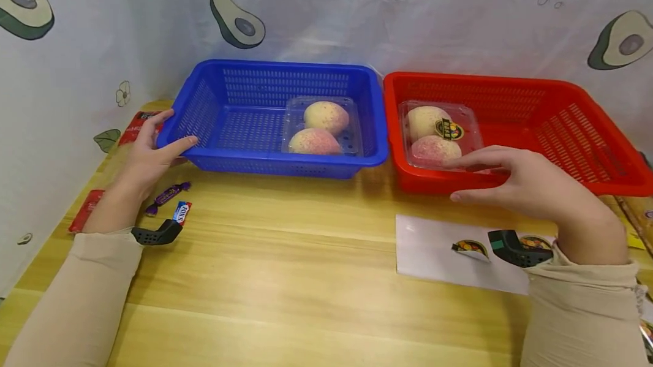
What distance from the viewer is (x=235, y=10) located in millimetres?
438

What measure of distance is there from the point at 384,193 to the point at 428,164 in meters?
0.089

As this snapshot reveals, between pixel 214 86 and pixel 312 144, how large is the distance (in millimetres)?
272

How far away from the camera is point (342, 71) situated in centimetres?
55.1

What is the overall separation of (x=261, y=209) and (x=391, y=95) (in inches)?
12.19

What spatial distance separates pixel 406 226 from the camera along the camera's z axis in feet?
1.549

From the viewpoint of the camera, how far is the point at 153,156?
1.217 feet

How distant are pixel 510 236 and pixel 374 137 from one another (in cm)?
22.2

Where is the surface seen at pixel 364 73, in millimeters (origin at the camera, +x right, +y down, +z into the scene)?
(71, -231, 538)

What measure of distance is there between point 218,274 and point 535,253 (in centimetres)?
38.7

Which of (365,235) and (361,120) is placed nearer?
(365,235)

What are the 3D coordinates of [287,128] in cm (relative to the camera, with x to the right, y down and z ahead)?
(-6.9, -10.9, 49.8)

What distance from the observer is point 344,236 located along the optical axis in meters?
0.457

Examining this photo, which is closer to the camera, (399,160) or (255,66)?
(399,160)

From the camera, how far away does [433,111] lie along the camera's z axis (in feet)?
1.701

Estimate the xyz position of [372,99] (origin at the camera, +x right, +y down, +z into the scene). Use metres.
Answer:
(0.079, -0.162, 0.502)

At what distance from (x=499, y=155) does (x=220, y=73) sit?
500 mm

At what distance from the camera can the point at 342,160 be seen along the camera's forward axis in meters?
0.422

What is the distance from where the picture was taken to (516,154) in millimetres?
343

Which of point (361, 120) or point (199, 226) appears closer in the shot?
point (199, 226)

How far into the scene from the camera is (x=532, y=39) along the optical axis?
0.496 metres
